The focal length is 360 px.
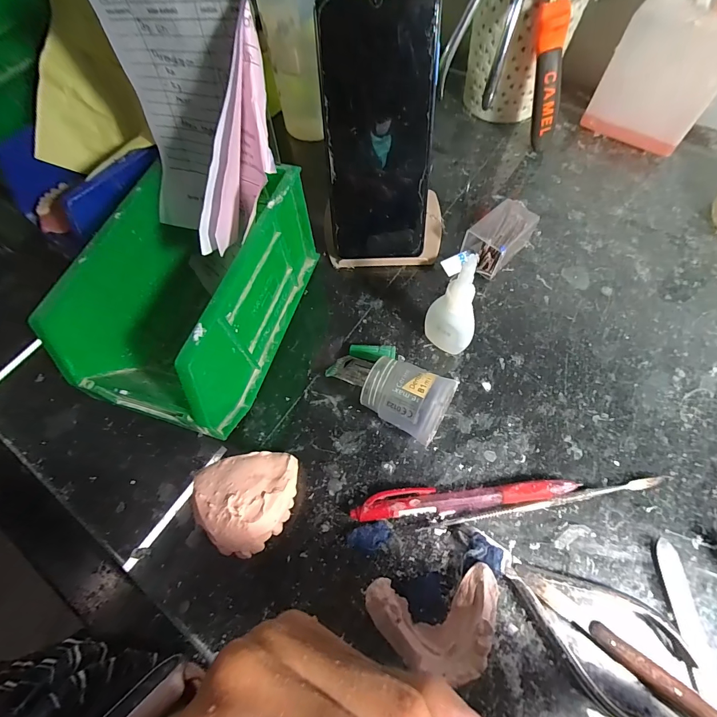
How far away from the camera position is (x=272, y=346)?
0.27 m

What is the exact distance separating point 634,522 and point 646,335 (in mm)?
135

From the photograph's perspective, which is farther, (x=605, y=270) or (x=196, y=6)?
(x=605, y=270)

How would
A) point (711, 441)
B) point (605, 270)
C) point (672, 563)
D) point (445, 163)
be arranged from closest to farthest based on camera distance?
point (672, 563) < point (711, 441) < point (605, 270) < point (445, 163)

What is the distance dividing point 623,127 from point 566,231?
131mm

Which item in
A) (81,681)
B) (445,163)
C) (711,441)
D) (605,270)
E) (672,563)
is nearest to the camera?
(81,681)

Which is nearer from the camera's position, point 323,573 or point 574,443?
point 323,573

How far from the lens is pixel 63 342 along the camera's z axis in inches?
8.25

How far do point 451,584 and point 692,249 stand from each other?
32.8cm

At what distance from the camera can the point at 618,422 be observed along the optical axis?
0.795 ft

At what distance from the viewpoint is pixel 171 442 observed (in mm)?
252

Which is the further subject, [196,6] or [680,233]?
[680,233]

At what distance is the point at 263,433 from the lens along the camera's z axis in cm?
25.0

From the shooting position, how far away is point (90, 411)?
10.31 inches

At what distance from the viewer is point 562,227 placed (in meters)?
0.32

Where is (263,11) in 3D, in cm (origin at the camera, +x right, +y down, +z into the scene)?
(-7.8, -28.7, 29.8)

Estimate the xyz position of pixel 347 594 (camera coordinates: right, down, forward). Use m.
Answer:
(-0.006, 0.136, 0.208)

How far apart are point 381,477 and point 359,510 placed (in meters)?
0.03

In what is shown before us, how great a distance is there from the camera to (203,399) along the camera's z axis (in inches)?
8.31

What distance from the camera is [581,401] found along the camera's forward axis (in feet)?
0.82

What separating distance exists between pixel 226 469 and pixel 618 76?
1.489ft

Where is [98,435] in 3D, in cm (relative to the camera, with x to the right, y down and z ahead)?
(-18.6, 5.5, 25.8)

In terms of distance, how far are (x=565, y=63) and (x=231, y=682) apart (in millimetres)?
552
